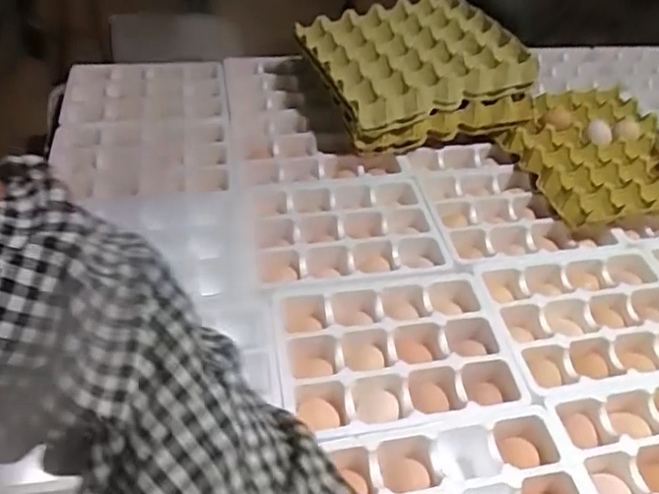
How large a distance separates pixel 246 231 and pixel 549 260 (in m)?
0.37

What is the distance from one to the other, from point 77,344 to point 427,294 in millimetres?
489

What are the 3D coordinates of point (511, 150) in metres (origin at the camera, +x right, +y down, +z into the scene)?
(0.263, -0.140, 0.844)

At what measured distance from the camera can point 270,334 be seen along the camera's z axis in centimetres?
63.1

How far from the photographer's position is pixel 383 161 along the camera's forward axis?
849mm

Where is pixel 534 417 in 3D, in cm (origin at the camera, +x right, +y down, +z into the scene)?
(19.8, 16.5, 56.4)

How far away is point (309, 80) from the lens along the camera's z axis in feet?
3.08

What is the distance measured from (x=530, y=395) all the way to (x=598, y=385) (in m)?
0.08

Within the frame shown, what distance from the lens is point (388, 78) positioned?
84.4cm

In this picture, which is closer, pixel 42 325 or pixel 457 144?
pixel 42 325

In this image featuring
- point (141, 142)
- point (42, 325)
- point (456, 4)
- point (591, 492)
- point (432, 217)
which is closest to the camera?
point (42, 325)

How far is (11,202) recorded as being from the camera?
22.4cm

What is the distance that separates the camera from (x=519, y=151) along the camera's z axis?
0.84 meters

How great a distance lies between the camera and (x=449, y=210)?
0.78 meters

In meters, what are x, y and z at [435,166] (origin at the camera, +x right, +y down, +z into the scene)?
(0.155, -0.117, 0.857)

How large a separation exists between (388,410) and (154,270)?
40.3 cm

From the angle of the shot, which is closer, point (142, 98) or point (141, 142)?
point (141, 142)

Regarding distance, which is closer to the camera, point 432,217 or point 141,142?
point 432,217

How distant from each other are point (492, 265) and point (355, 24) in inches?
18.11

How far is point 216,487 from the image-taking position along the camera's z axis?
0.724 feet

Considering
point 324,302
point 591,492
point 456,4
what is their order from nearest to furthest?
point 591,492 < point 324,302 < point 456,4

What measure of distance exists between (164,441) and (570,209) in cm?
65.5

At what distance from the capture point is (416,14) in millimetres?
910
